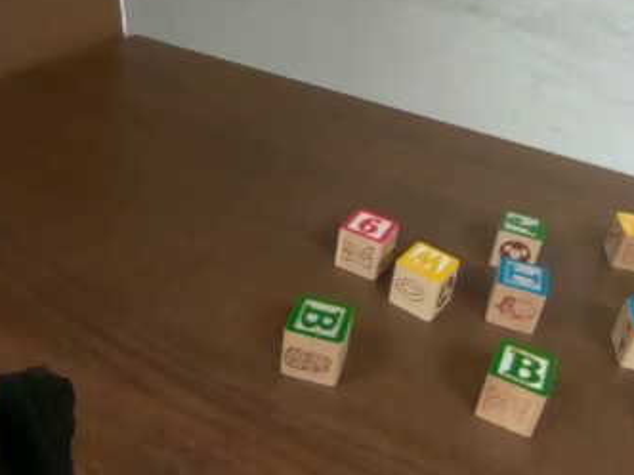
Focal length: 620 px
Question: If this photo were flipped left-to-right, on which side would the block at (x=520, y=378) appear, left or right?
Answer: left

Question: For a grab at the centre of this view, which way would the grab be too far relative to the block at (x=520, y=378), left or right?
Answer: left

